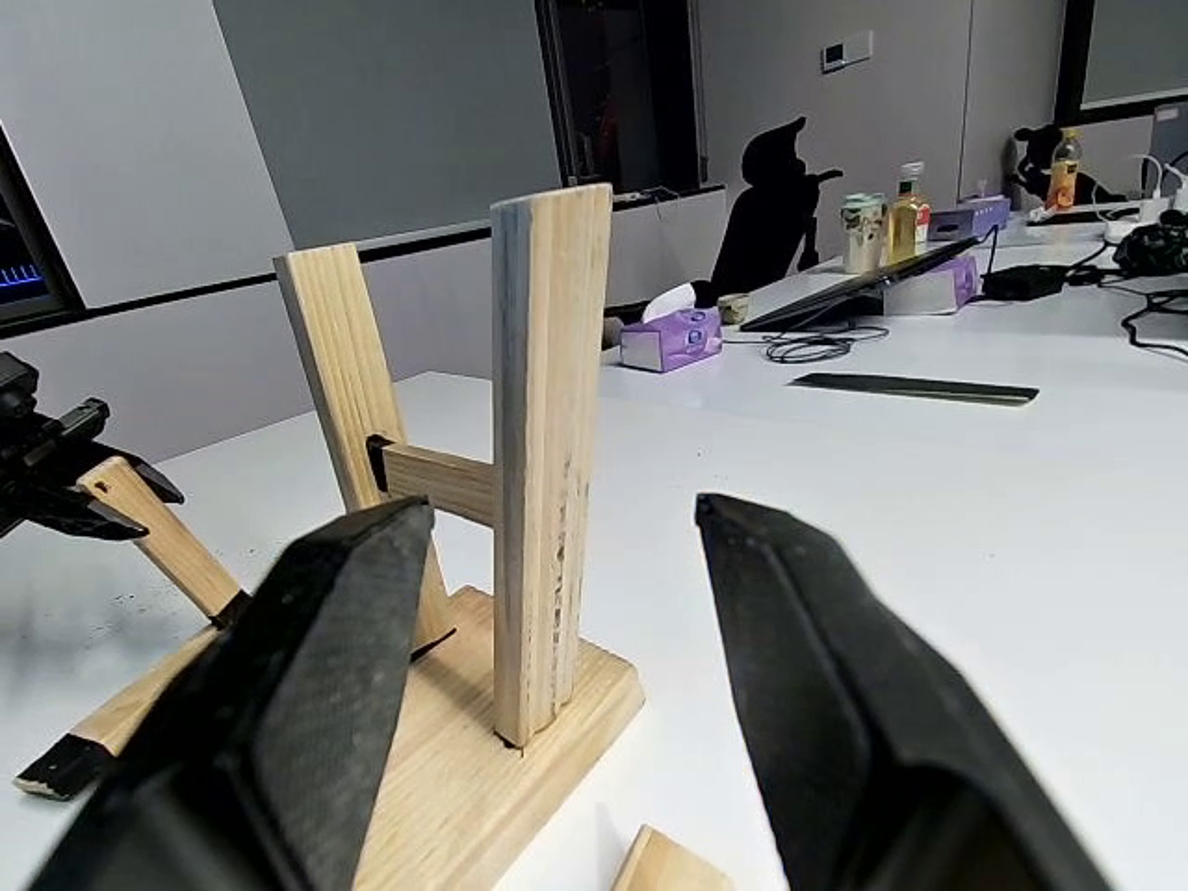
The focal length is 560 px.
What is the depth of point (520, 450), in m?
0.180
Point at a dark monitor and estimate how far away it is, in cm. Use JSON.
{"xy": [819, 307], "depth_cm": 79.6}
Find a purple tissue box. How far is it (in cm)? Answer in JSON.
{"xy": [661, 344], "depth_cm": 75.5}
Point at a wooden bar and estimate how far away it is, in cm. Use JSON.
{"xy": [550, 240], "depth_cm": 15.4}
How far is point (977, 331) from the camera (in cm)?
69.5
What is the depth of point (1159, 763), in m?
0.206
